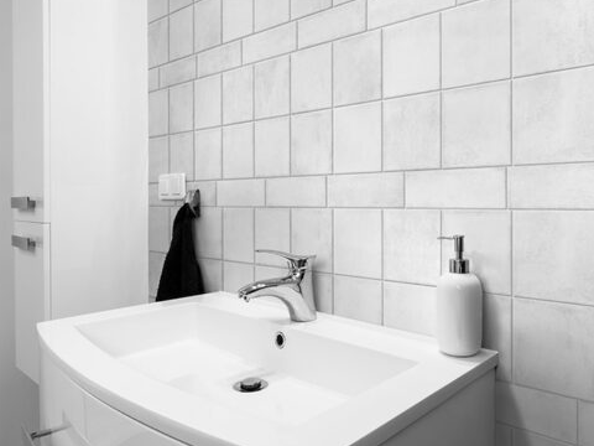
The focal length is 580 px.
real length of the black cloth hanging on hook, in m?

0.229 meters.

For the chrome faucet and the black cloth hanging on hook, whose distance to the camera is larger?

The black cloth hanging on hook.

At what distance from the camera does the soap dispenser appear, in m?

0.875 meters.

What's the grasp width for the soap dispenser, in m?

0.068 meters.

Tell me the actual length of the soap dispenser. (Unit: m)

0.182 meters.

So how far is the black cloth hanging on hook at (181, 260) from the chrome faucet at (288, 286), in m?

0.433 meters.

